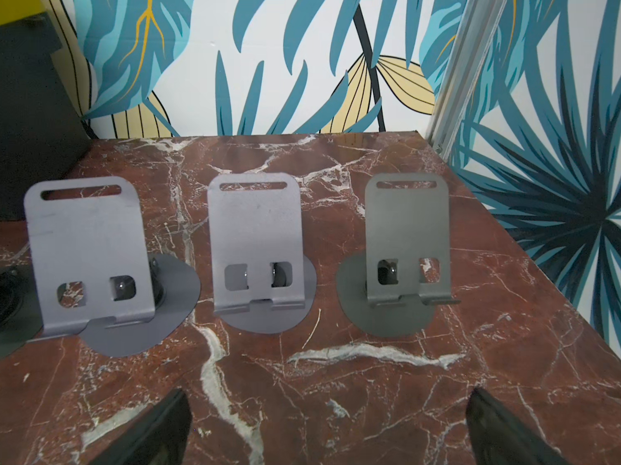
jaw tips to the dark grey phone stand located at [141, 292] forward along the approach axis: 7.5 cm
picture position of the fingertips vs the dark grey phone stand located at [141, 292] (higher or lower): lower
